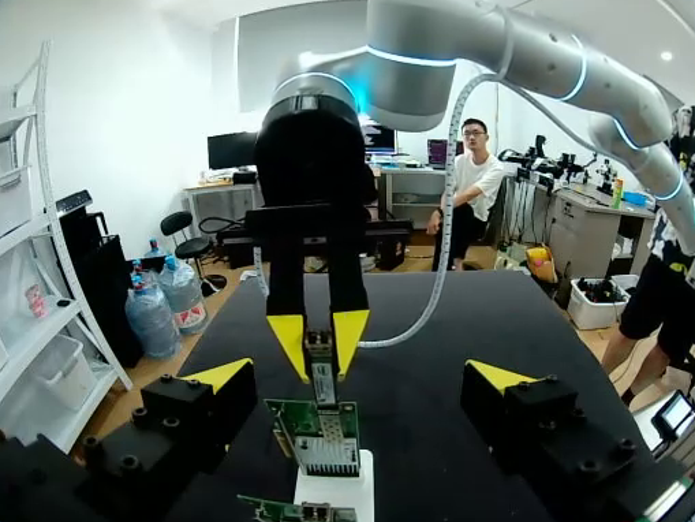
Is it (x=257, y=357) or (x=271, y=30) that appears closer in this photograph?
(x=257, y=357)

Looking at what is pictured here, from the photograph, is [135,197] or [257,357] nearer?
[257,357]

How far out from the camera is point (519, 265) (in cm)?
164.4

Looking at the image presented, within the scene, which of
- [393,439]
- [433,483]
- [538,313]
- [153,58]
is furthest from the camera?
[153,58]

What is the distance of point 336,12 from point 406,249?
251.7cm

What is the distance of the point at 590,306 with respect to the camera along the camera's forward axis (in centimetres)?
126.0

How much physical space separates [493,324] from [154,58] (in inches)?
111.42

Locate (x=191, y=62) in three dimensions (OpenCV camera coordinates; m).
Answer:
(-1.571, -1.964, 2.035)

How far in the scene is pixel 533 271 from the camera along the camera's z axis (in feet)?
4.81

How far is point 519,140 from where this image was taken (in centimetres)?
238.9

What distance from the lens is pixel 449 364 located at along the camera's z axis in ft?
1.26

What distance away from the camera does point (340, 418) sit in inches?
7.05

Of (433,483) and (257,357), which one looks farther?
(257,357)

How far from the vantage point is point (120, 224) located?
5.140 feet

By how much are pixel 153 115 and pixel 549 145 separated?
147.77 inches

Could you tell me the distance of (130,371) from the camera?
4.108 feet

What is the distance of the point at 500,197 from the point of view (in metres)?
2.31

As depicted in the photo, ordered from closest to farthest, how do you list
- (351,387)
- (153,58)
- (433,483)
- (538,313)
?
(433,483)
(351,387)
(538,313)
(153,58)

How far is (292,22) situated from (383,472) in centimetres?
328.6

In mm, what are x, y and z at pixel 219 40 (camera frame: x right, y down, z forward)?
(-1437, -2408, 2224)

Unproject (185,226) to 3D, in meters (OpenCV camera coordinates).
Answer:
(-1.288, -0.272, 2.007)

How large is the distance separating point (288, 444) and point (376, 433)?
0.446 feet

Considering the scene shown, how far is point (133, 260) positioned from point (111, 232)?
275mm
